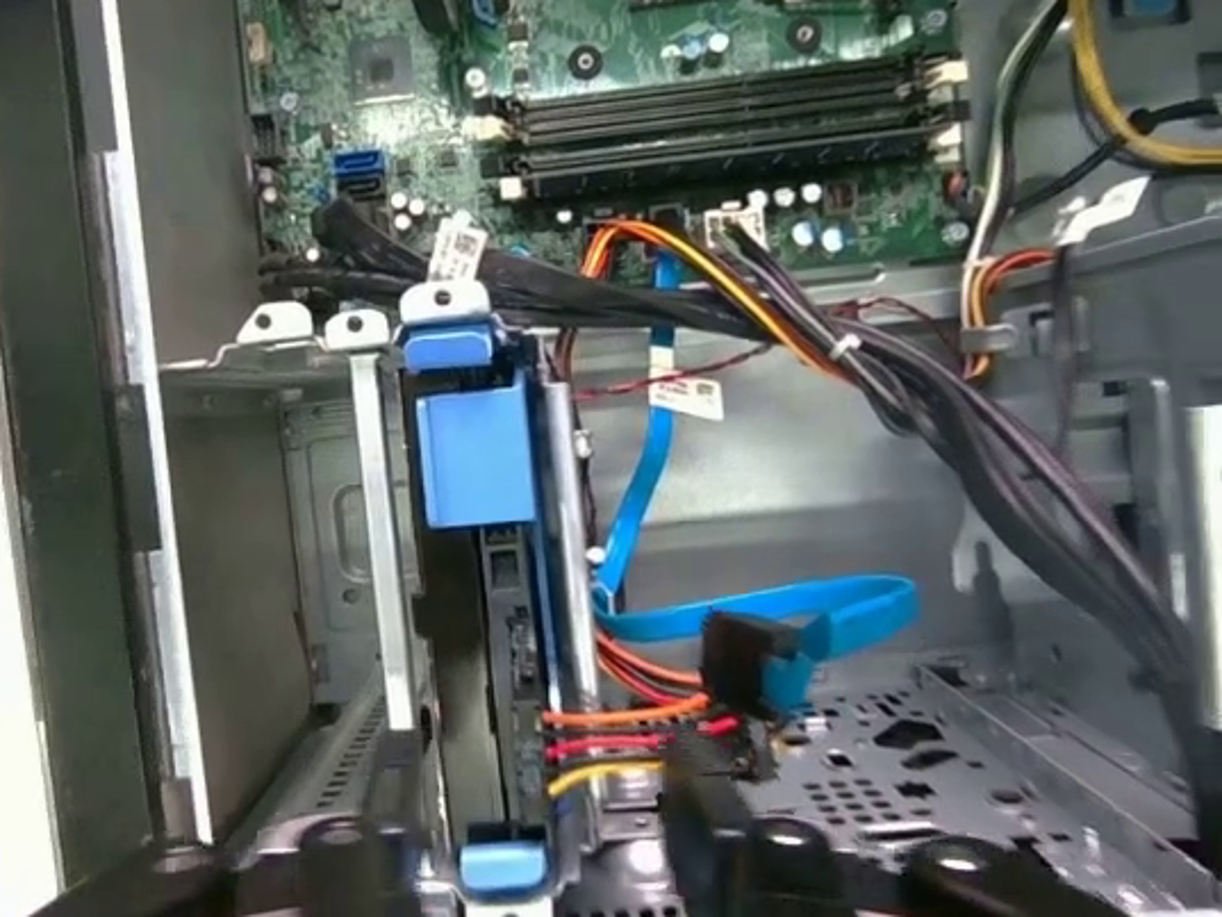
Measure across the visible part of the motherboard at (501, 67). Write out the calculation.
Actual size: about 23.9 cm
Endpoints: (246, 67), (961, 67)
Size in the image = 961 - 246 = 715 px
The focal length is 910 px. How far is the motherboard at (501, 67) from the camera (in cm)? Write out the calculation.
Distance from the camera = focal length * actual size / size in the image = 910 * 23.9 / 715 = 30.4 cm
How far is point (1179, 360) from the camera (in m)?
0.213
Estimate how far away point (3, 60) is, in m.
0.164
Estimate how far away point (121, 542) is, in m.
0.167
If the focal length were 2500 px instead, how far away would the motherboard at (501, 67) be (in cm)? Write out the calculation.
Distance from the camera = focal length * actual size / size in the image = 2500 * 23.9 / 715 = 83.6 cm
